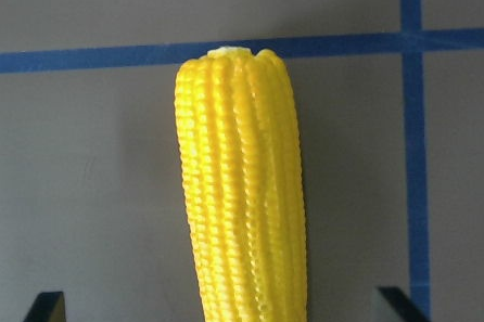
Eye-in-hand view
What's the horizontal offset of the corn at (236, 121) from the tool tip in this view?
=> 11mm to the right
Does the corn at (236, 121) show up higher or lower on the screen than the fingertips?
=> higher
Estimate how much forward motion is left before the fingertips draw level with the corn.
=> about 41mm
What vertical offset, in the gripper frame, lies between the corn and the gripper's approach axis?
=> 53mm up
